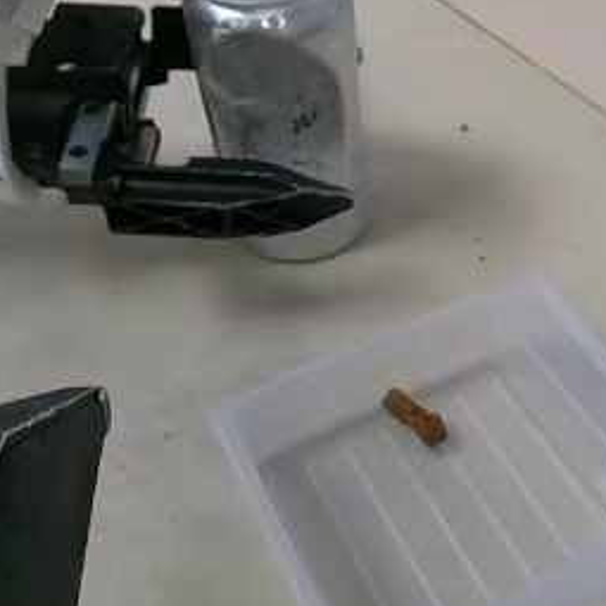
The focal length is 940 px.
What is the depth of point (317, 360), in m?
0.31
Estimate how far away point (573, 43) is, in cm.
42.0
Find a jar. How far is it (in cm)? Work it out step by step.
Position in the image: (269, 5)
Opposite edges: (203, 94), (357, 80)
Size in pixels = √((357 − 203)² + (94 − 80)²) = 155 px
Actual size ≈ 5.0 cm
Distance from the camera = focal length × actual size ÷ size in pixels = 940 × 5.0 ÷ 155 = 30.3 cm
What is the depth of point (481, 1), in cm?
45.3
